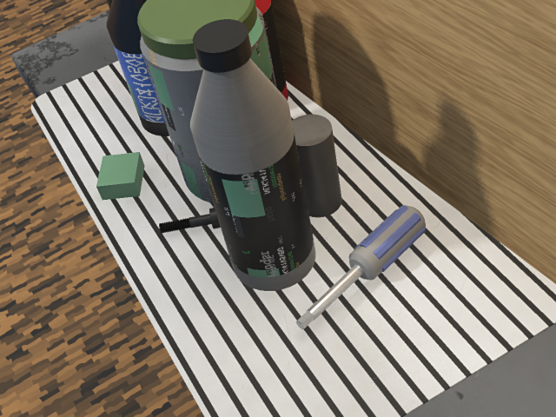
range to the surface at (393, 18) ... 20 inches.
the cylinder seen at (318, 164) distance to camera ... 22 inches.
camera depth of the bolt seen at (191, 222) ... 23 inches.
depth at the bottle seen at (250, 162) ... 18 inches.
